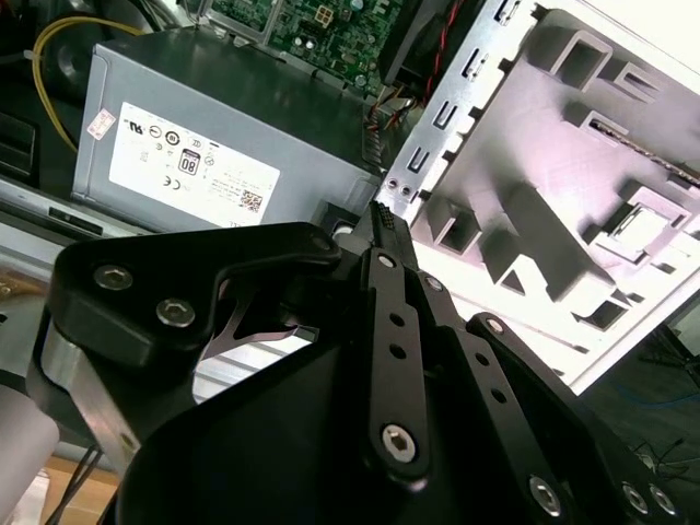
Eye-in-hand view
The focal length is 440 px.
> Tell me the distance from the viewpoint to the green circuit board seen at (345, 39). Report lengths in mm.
306
